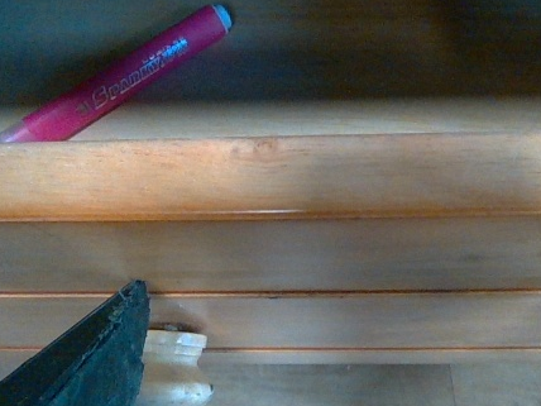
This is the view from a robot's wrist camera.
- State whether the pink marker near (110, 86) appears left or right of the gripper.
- To center on the pink marker near (110, 86), the arm must translate left.
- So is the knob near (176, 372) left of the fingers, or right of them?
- Measured against the claw, the knob near (176, 372) lies left.
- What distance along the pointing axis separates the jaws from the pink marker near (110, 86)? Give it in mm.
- Projected onto the approach axis, the distance from the fingertips to the pink marker near (110, 86) comes to 130 millimetres.
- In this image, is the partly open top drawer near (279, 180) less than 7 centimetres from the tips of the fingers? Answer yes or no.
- Yes
